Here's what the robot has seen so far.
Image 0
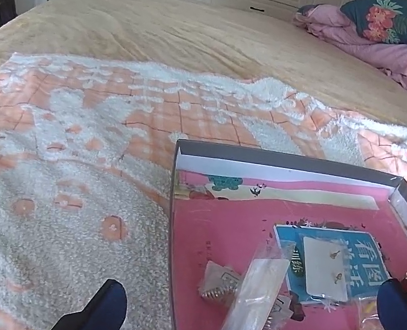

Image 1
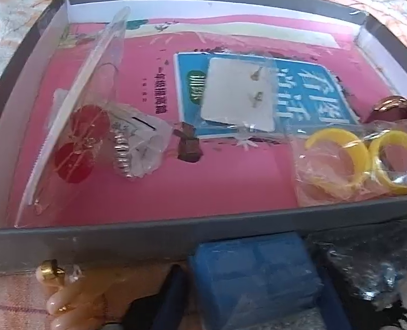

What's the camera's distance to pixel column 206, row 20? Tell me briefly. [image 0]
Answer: I'd say 106.5 cm.
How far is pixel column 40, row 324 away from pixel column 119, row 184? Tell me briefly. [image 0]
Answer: I'd say 15.7 cm.
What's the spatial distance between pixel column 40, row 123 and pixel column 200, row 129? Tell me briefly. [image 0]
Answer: I get 21.3 cm.
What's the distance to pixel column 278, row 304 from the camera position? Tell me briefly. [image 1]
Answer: It's about 9.4 cm away.
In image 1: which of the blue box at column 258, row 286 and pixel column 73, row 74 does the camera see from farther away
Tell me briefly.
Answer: pixel column 73, row 74
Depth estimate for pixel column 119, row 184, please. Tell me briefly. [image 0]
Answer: Close to 29.8 cm.
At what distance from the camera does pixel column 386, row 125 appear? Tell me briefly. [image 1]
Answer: It's roughly 15.4 cm from the lens.
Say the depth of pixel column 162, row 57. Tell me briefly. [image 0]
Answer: I'd estimate 62.7 cm.
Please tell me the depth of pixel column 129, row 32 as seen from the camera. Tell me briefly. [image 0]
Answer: Pixel column 129, row 32 sits about 75.8 cm away.
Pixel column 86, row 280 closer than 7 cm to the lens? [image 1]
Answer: nope
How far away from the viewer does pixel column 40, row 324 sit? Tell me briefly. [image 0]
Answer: About 16.9 cm from the camera.
